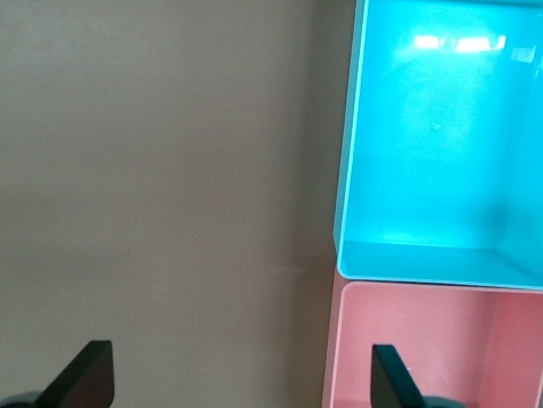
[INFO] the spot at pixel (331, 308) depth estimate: 58 cm
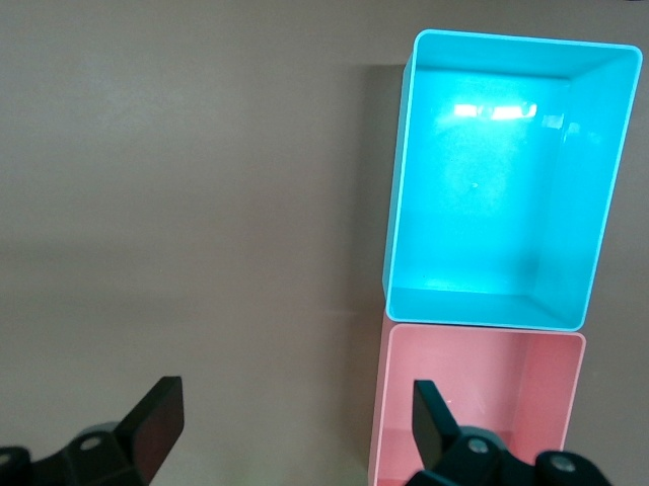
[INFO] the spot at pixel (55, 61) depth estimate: 49 cm
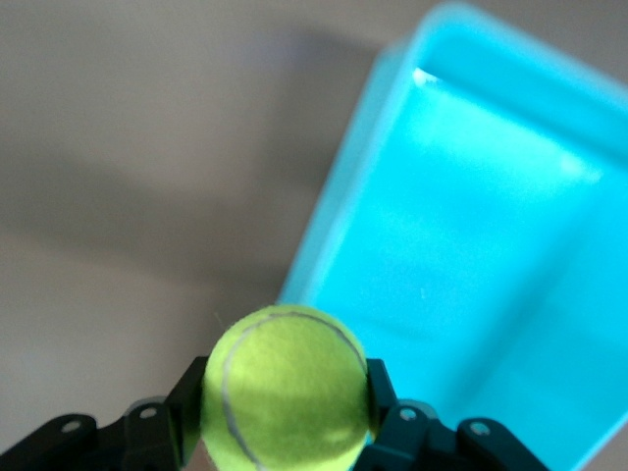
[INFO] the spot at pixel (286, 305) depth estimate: 17 cm
